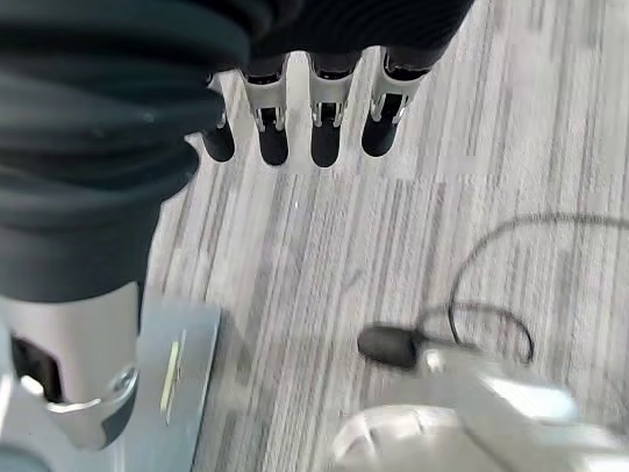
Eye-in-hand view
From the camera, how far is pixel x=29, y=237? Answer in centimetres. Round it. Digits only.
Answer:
5
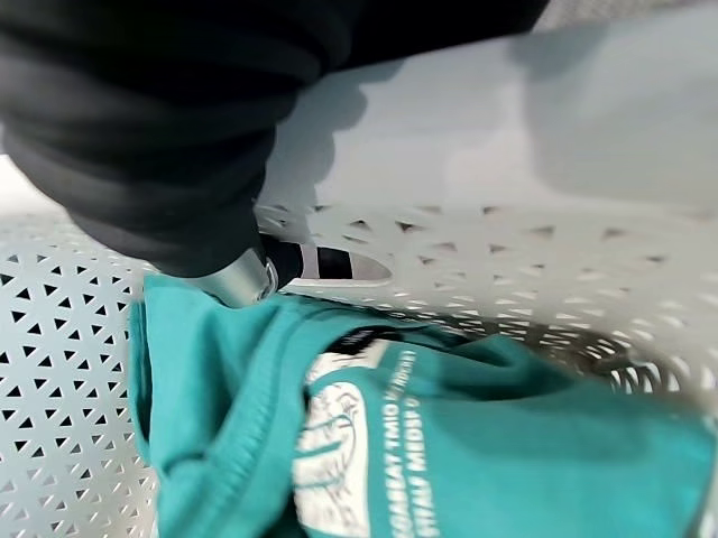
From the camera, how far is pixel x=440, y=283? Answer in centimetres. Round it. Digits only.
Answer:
10
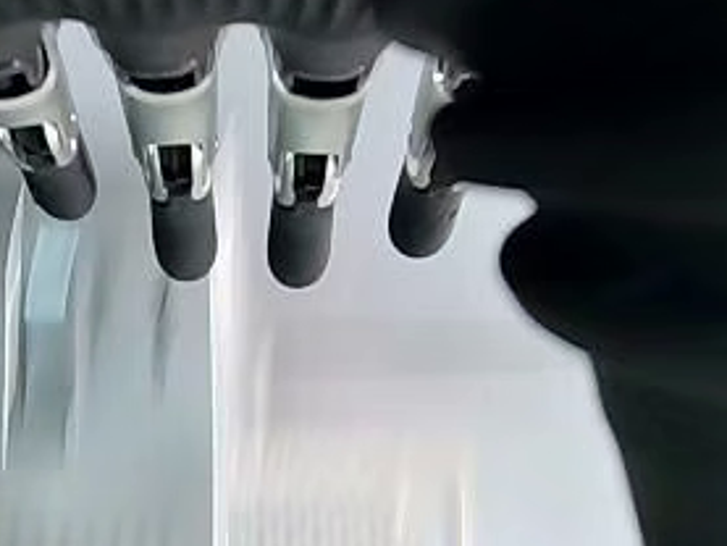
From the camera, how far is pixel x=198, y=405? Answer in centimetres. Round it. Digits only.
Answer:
41
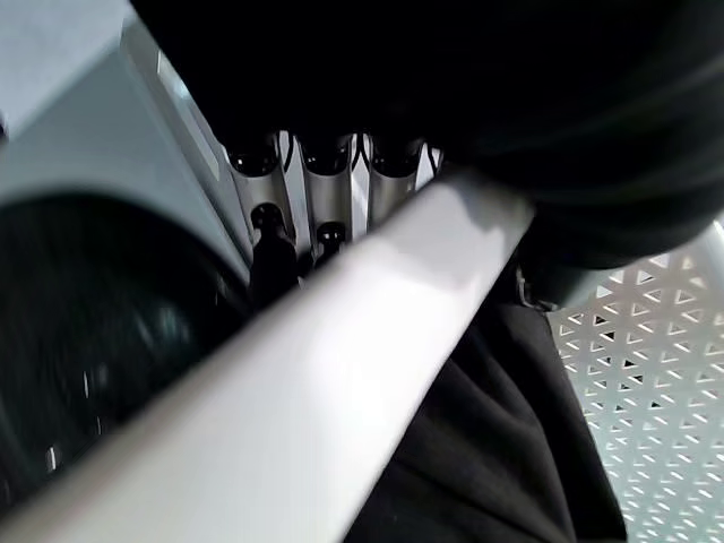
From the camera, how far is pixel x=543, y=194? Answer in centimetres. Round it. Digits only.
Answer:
7
